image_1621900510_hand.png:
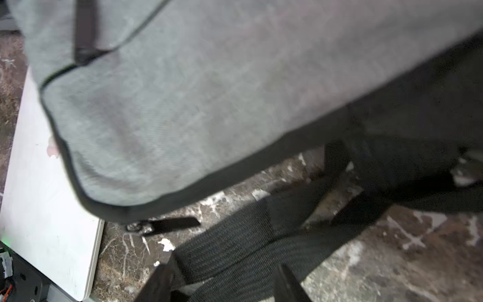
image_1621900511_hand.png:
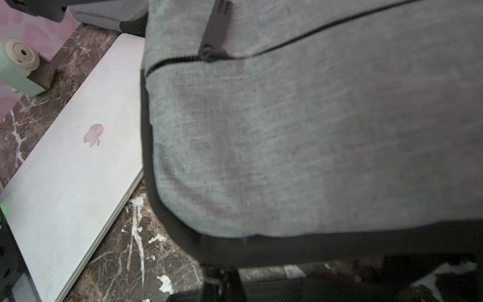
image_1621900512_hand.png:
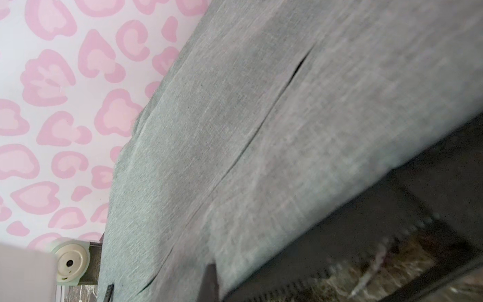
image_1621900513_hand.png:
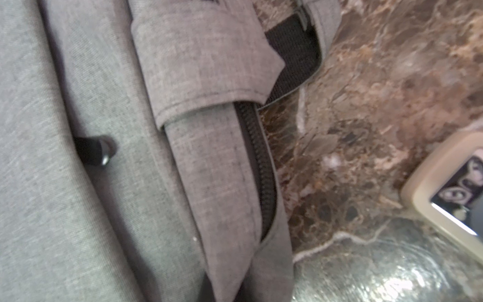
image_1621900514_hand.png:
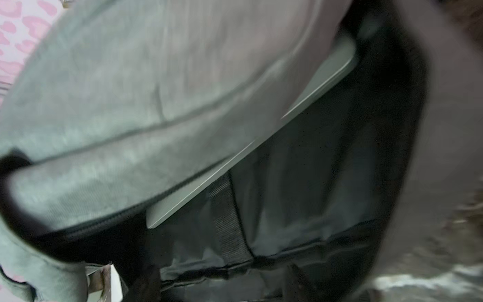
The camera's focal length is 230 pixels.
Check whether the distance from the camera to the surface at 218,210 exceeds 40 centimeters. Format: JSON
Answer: {"result": false}
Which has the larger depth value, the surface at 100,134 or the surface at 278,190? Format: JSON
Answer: {"result": "surface at 278,190"}
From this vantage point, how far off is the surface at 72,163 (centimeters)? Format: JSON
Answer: {"result_cm": 9.2}
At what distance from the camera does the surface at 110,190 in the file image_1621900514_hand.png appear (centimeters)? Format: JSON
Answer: {"result_cm": 9.5}
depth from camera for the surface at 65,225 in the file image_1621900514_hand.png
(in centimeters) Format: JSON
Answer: {"result_cm": 10.3}
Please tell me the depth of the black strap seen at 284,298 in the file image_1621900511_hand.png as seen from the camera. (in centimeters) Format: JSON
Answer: {"result_cm": 16.0}
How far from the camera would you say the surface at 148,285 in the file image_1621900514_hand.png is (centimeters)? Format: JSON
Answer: {"result_cm": 7.7}
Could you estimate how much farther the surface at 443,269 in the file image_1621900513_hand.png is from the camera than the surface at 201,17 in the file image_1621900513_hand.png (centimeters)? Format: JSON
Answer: {"result_cm": 3.8}
